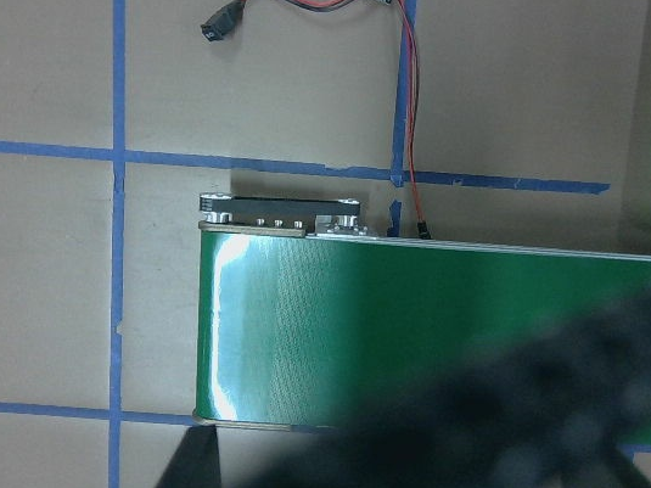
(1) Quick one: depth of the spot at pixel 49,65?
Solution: 0.48 meters.
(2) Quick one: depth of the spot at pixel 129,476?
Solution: 0.54 meters.
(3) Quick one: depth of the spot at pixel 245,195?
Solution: 0.49 meters.
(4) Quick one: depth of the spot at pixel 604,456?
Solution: 0.12 meters.
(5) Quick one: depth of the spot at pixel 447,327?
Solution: 0.43 meters.
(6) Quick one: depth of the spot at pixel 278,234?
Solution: 0.43 meters.
